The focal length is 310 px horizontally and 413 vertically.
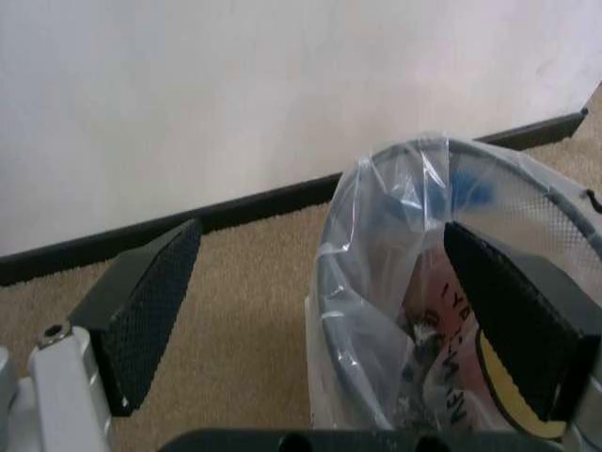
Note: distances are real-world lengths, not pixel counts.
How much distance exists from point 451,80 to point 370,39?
0.18 metres

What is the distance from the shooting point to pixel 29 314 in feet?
1.62

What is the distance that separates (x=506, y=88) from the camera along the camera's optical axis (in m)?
0.56

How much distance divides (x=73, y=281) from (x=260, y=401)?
1.180 ft

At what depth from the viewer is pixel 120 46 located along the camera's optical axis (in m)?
0.34

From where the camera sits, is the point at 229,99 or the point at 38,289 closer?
the point at 229,99

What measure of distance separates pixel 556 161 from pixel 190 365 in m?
0.81

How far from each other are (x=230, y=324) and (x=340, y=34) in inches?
14.33

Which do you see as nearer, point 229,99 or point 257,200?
point 229,99

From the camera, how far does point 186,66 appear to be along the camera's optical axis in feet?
1.24

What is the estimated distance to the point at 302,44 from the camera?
400 mm

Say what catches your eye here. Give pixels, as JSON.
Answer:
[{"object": "bag", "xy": [395, 245]}]

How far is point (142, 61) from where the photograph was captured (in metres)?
0.36

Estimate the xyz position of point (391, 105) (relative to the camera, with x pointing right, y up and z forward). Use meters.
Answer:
(0.154, 0.152, 0.507)

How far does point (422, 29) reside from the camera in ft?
1.43

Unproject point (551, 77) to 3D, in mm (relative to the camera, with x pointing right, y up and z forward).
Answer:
(478, 214, 575)

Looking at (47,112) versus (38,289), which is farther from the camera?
(38,289)

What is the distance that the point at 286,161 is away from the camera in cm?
52.2
